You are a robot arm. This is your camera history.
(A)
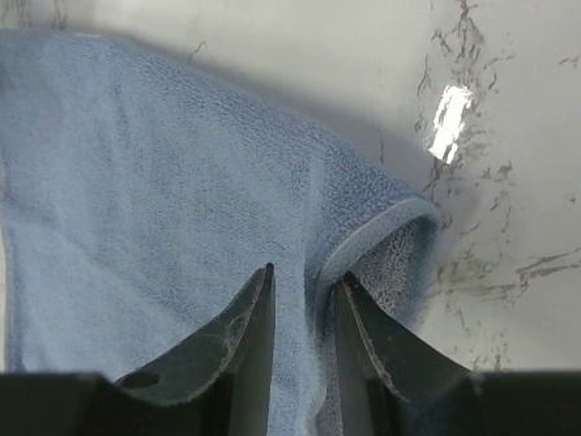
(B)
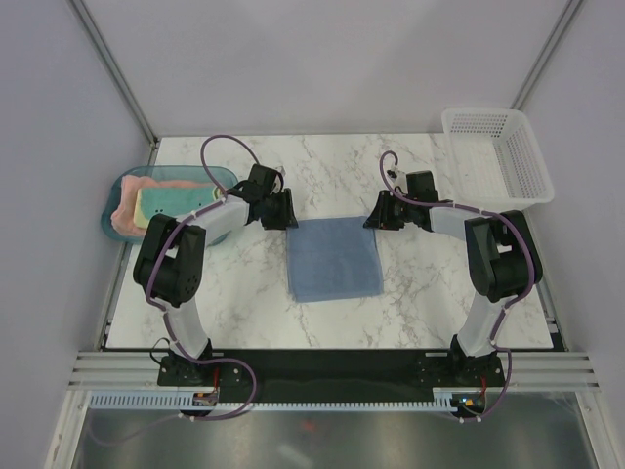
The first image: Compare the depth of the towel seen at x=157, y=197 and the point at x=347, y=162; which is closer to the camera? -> The point at x=347, y=162 is closest.
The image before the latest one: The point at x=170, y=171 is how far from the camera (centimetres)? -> Approximately 21.1 cm.
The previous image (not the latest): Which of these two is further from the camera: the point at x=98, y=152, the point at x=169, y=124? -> The point at x=98, y=152 is further away.
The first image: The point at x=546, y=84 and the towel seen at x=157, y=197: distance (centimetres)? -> Best guess: 15.6 cm.
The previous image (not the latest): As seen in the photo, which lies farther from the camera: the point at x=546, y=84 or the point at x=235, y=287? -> The point at x=235, y=287 is more distant.
